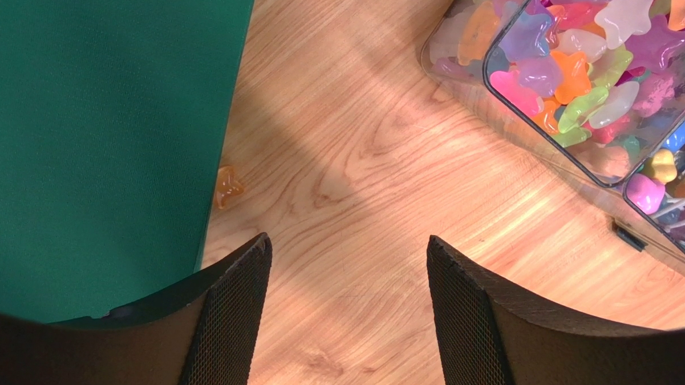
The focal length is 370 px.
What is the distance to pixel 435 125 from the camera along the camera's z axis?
182mm

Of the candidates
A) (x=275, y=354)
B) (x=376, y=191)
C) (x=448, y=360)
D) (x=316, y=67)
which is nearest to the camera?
(x=448, y=360)

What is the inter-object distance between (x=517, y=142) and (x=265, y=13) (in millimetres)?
133

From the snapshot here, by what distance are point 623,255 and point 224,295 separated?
0.844 feet

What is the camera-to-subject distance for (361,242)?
7.95 inches

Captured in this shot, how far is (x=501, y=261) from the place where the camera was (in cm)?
22.2

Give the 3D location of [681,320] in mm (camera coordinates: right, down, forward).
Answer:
(258, 98, 272)

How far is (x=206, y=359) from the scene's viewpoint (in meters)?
0.08

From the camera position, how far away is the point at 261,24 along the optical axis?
15.4 centimetres

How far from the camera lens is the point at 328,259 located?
0.20m

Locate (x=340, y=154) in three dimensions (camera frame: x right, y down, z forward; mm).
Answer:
(-1, -18, 181)

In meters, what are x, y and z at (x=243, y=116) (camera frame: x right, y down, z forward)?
(-0.044, -0.034, 0.167)

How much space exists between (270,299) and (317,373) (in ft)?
0.22

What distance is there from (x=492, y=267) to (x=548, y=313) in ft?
0.52

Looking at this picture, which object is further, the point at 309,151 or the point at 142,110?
the point at 309,151

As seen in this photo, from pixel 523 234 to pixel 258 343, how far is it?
6.70 inches

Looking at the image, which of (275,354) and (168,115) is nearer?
(168,115)

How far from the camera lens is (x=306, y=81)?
16.5cm

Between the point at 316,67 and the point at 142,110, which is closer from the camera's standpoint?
the point at 142,110

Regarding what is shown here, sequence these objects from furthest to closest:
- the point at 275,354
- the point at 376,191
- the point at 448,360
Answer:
the point at 275,354 > the point at 376,191 > the point at 448,360

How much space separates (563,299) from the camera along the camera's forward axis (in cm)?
24.3

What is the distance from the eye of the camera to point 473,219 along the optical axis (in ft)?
0.68

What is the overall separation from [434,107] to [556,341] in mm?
139
